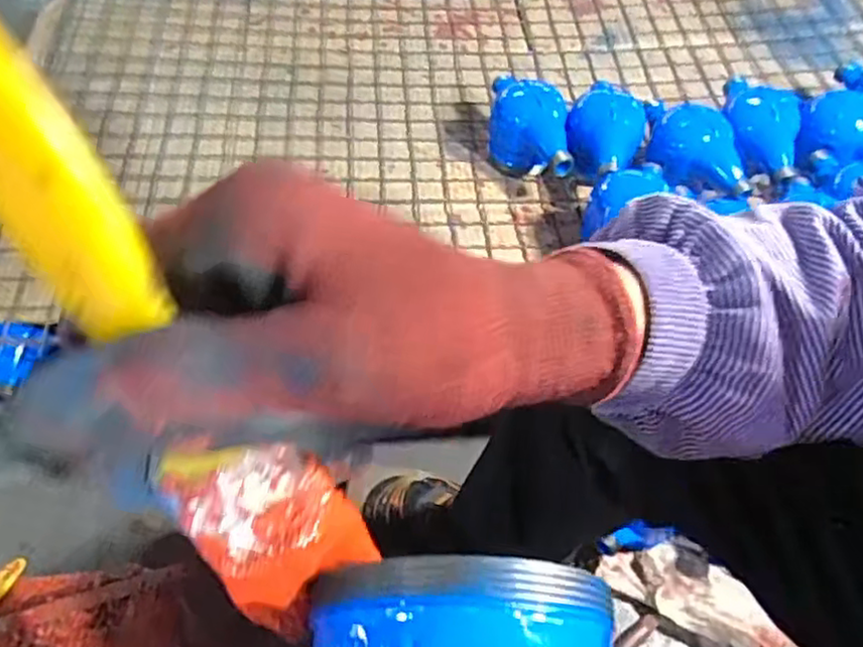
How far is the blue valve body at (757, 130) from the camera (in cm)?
78.0
